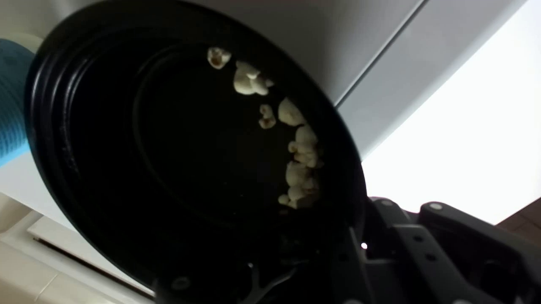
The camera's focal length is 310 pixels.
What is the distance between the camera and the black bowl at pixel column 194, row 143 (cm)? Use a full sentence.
Measured from the camera, the black bowl at pixel column 194, row 143 is 19.8 cm away.

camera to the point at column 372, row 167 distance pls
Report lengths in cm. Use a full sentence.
The camera's distance to the point at column 372, row 167 comes out to 52.5 cm.

